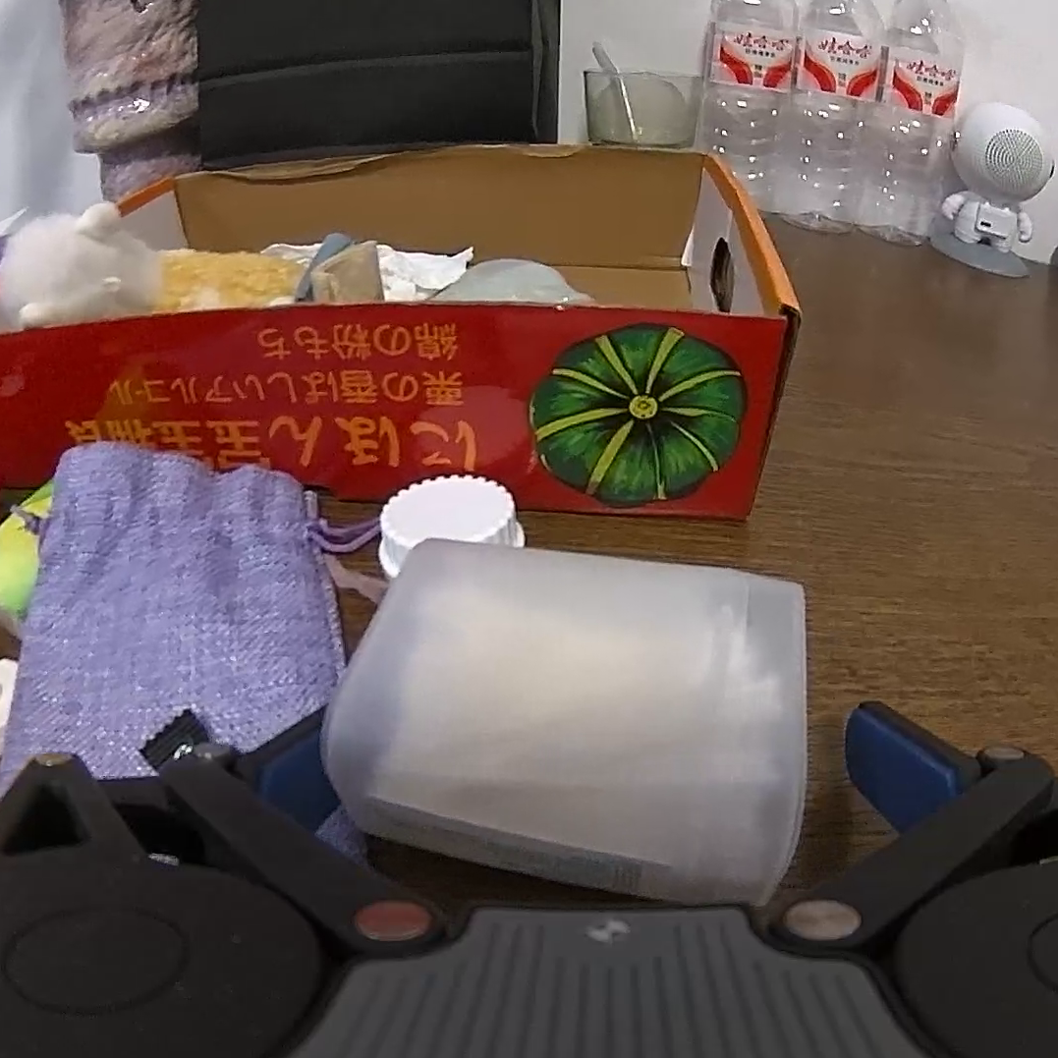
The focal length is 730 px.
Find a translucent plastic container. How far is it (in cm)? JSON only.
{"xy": [599, 723], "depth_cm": 12.2}
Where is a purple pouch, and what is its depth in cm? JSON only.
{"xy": [185, 589], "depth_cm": 16.8}
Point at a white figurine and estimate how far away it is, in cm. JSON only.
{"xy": [1003, 159], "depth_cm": 43.4}
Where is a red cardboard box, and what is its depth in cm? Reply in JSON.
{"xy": [638, 399], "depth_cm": 19.8}
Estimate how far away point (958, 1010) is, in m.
0.041
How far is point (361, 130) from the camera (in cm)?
42.4
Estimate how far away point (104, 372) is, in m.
0.190
